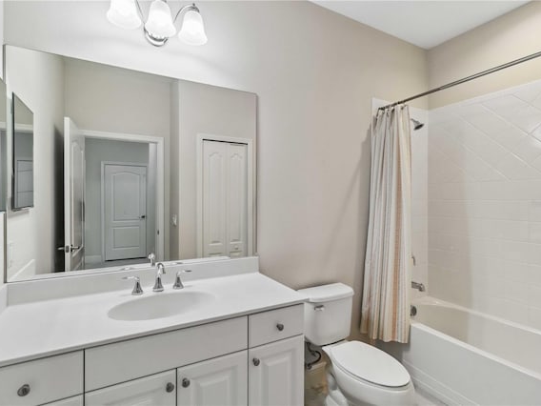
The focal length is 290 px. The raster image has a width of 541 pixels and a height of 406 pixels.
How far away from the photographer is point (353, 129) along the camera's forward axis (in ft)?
7.25

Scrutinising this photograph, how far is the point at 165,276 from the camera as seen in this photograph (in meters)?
1.49

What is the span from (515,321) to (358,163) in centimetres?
158

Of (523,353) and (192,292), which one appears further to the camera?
(523,353)

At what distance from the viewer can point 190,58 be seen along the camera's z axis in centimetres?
157

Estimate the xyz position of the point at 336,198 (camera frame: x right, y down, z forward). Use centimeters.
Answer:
(49, -3, 213)

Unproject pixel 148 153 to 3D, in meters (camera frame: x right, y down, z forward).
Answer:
(-0.65, -0.26, 1.49)

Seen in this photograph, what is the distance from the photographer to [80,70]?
4.32 ft

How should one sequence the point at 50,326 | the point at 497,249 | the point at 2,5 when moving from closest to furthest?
the point at 50,326 → the point at 2,5 → the point at 497,249

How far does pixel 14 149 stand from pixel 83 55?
534 millimetres

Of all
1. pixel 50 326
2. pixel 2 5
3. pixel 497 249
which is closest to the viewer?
pixel 50 326

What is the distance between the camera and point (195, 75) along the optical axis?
1591 millimetres

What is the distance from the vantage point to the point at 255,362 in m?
1.21

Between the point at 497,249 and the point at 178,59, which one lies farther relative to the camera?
the point at 497,249

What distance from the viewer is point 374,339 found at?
7.50ft

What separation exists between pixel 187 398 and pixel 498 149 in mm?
2590

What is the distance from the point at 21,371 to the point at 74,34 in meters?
1.39

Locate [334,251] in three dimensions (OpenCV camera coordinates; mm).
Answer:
(470, 355, 2129)

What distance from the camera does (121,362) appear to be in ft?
3.11

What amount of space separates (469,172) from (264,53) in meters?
1.87

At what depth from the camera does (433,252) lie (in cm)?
262

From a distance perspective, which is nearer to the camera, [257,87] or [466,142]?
[257,87]

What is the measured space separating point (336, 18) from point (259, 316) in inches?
82.8
